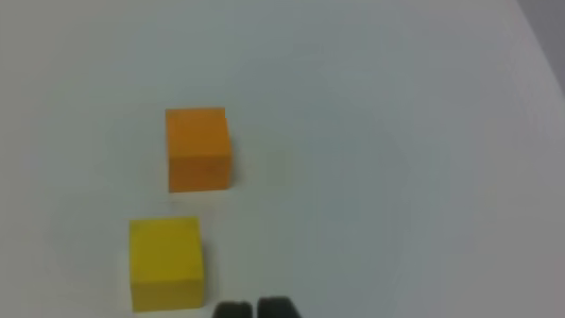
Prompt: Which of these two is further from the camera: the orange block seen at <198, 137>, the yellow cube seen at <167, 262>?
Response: That's the orange block.

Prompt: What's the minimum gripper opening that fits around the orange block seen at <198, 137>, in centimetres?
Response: Just about 4.0 cm.

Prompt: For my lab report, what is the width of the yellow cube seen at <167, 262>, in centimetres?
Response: I'd put it at 4.0 cm.

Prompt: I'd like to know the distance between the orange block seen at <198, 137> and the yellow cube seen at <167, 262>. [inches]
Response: Looks like 3.7 in.

